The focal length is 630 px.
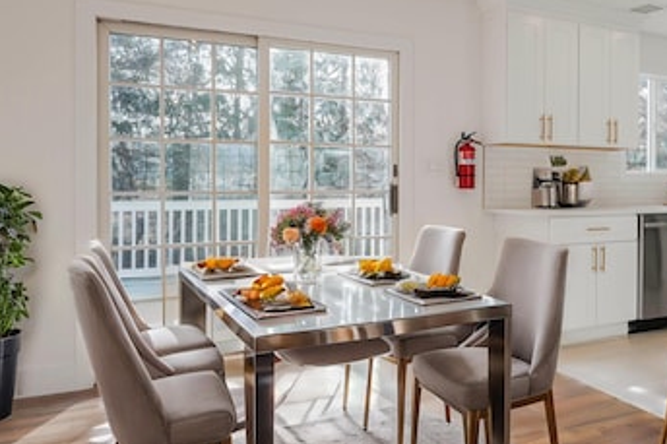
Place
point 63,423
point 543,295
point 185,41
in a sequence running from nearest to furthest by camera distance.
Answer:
point 543,295 < point 63,423 < point 185,41

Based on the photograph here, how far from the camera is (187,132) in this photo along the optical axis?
4.18 meters

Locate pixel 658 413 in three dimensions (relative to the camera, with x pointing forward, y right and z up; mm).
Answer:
(3098, 1701, -1014)

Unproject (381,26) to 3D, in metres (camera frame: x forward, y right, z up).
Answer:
(4.48, 0.35, 1.42)

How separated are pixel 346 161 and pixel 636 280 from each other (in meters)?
2.48

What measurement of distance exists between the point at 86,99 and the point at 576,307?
3534mm

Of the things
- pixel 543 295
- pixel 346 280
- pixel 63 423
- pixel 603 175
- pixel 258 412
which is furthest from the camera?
pixel 603 175

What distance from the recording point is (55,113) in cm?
385

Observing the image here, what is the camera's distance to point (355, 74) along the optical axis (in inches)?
178

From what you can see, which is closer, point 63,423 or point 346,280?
point 346,280

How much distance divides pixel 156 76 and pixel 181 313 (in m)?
1.61

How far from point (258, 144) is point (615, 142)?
9.55 ft

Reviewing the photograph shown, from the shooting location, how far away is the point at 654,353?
416cm

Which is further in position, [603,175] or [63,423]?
[603,175]

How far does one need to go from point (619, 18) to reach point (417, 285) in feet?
12.2

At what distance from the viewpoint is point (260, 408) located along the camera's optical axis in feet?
5.81

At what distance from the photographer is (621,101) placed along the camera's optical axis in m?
4.91

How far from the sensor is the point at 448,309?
2.03m

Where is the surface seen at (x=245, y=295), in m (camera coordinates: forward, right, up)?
(2.22, -0.28, -0.25)

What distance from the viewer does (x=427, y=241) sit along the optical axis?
3433 millimetres

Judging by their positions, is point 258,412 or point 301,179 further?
point 301,179

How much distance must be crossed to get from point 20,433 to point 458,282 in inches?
91.8

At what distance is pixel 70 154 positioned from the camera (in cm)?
389
